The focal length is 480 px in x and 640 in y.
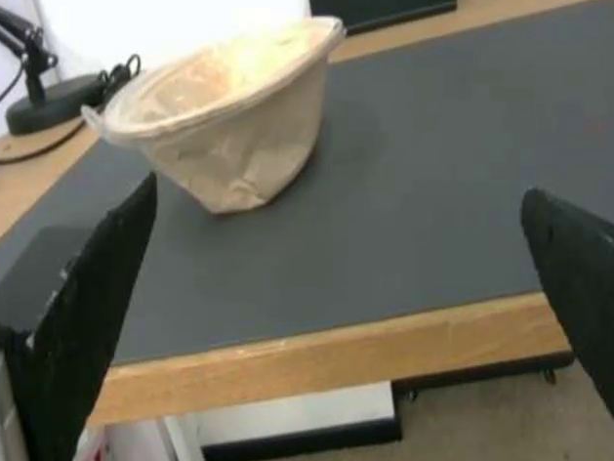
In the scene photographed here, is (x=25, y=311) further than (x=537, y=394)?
No

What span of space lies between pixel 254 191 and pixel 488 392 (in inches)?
42.37

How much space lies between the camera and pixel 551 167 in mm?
279

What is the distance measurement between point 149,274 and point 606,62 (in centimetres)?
36.4

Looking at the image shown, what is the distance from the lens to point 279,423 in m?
1.18

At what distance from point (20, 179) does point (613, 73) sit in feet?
1.80

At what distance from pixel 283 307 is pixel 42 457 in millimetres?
161

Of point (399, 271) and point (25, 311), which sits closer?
point (25, 311)

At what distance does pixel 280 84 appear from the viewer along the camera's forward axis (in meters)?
0.27

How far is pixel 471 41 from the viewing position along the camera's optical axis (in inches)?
19.57

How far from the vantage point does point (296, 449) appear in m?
1.19

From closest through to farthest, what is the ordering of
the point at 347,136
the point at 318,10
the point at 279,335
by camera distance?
the point at 279,335 → the point at 347,136 → the point at 318,10

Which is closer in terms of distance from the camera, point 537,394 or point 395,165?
point 395,165

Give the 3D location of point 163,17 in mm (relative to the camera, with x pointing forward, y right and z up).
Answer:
(816, -251, 279)

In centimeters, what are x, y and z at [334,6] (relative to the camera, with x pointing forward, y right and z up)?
(64.0, 3.7, 22.9)

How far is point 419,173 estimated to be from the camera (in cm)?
31.0

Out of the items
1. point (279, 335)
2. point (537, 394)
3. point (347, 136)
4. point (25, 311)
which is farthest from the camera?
point (537, 394)

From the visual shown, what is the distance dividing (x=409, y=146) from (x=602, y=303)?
0.25 m

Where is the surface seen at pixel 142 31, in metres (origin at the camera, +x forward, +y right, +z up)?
(0.827, -0.292, 0.264)

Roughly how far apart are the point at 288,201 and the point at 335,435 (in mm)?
940

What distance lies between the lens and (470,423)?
1155 millimetres

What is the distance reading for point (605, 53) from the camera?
39.3cm

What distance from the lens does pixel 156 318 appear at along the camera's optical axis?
25.8 centimetres
